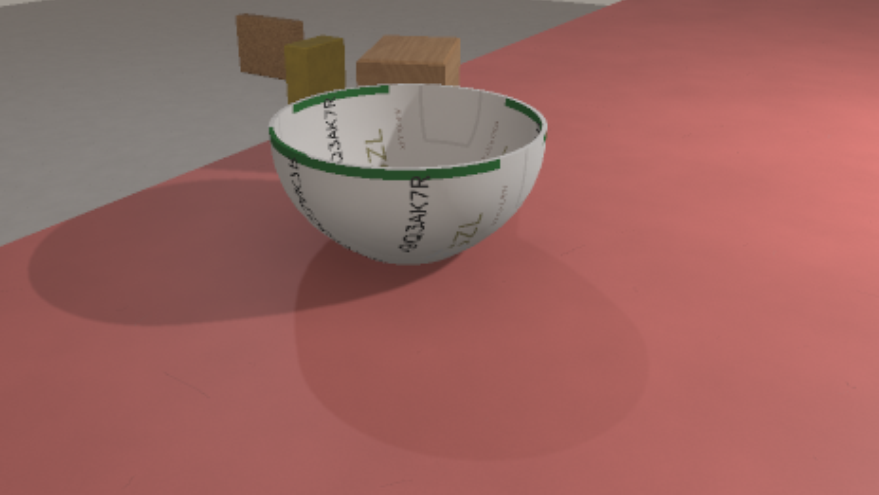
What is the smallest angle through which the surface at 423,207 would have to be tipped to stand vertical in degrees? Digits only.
12
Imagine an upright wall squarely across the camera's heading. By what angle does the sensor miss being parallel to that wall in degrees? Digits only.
27
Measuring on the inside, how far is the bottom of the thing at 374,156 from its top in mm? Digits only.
46
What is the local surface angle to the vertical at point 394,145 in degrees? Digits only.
28
